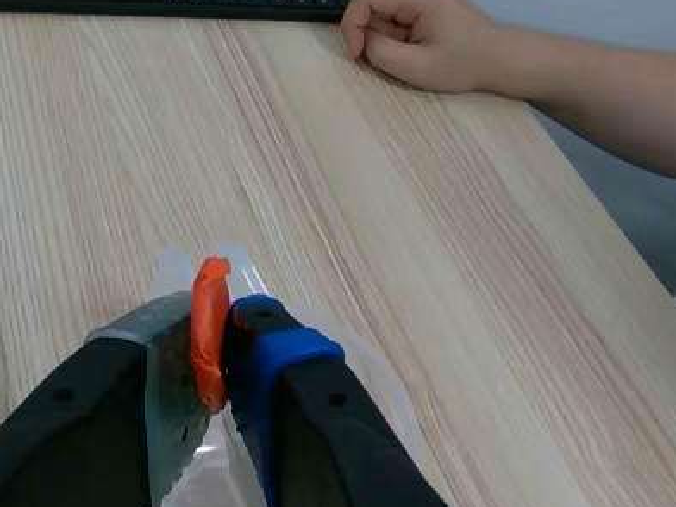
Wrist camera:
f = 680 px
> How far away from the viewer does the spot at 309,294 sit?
Approximately 35.4cm.
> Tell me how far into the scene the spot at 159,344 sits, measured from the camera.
Its depth is about 10.5cm.
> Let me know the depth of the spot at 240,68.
Looks like 45.7cm.
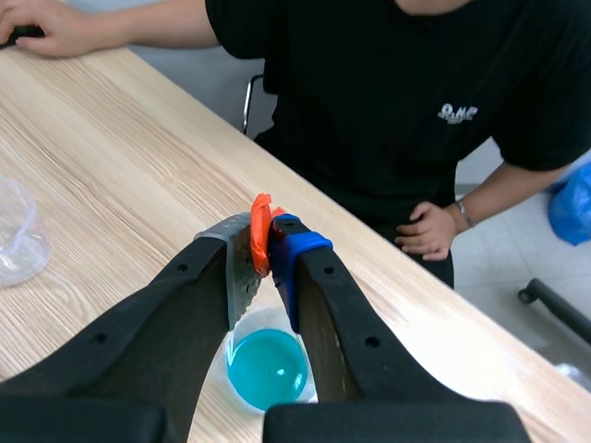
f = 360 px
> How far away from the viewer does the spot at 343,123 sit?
Approximately 58.3cm.
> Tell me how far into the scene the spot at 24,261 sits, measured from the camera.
Its depth is about 35.6cm.
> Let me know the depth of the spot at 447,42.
Looks like 46.0cm.
